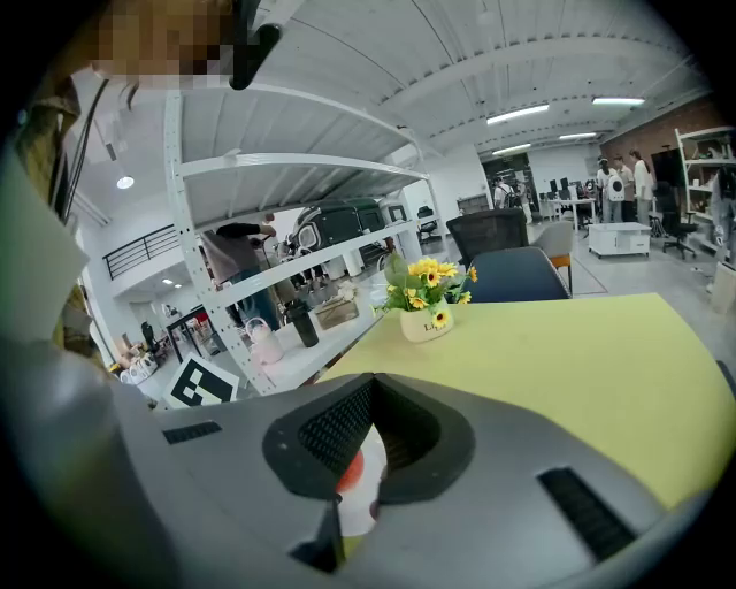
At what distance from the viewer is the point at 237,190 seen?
2.025 ft

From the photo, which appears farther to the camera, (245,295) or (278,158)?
(278,158)

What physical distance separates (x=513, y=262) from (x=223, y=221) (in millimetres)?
1502

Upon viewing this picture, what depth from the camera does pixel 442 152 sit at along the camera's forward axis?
4.19m

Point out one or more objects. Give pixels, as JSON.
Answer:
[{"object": "plate", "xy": [362, 506]}, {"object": "apple", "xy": [347, 473]}]

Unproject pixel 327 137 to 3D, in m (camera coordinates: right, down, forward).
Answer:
(-0.345, -1.174, 1.054)

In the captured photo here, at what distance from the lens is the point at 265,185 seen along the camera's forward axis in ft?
2.36

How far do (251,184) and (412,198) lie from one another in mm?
5463

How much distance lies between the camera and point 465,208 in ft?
14.99

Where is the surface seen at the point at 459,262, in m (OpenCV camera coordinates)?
(0.674, -0.215, 1.254)

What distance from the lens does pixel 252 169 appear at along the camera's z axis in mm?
490

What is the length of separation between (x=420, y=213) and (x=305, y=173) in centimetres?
514.7

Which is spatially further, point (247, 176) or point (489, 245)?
point (489, 245)

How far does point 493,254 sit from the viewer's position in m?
0.63

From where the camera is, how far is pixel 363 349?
0.44 meters

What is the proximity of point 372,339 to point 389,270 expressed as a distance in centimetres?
20.8

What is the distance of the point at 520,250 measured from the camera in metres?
0.56

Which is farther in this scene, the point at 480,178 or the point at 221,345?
the point at 480,178
